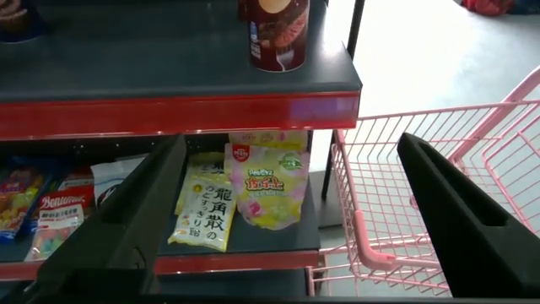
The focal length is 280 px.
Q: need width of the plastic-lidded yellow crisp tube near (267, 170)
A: 15.0 centimetres.
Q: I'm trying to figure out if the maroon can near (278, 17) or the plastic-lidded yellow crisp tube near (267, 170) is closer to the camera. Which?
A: The maroon can.
